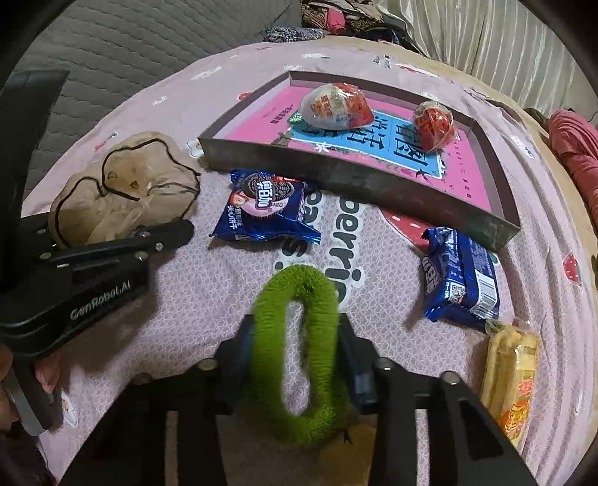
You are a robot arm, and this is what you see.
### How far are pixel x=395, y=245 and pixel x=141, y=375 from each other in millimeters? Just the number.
164

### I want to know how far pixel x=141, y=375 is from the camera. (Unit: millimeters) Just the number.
63

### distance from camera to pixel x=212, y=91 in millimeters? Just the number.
300

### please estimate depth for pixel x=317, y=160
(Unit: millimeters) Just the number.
162

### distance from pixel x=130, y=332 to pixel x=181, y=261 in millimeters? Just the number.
62

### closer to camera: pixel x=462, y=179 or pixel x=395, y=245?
pixel x=395, y=245

